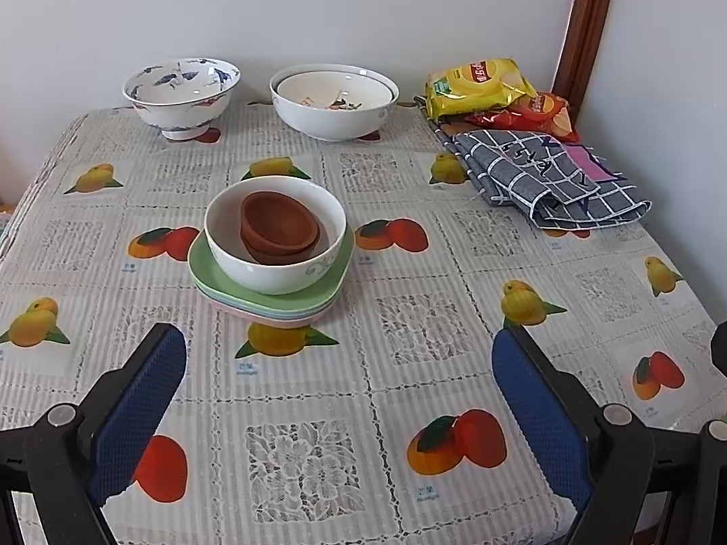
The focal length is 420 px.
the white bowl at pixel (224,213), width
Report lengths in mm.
approx. 119 mm
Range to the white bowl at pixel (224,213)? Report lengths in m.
approx. 0.361 m
